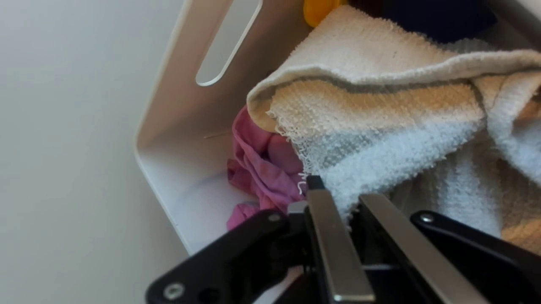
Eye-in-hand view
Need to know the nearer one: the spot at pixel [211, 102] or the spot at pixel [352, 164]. The spot at pixel [352, 164].
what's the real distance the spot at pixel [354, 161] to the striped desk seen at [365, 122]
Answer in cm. Striped desk not visible.
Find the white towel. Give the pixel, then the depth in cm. [372, 160], 14.8 cm
